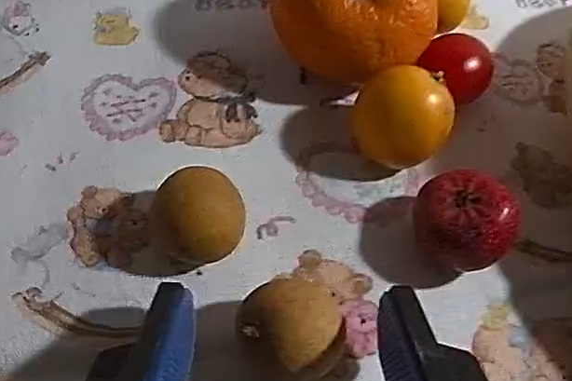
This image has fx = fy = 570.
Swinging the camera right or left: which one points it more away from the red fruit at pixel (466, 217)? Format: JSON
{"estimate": "left"}
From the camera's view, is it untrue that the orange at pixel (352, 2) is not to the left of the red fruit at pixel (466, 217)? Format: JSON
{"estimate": "yes"}
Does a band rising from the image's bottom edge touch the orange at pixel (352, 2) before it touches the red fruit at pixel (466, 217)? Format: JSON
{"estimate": "no"}
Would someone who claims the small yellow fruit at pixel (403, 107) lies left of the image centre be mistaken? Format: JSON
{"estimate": "yes"}
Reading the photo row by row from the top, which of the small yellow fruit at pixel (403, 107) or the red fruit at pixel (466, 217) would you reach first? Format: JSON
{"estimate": "the small yellow fruit"}
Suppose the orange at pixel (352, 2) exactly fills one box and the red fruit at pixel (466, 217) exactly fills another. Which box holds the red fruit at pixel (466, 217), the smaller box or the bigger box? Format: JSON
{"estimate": "the smaller box"}
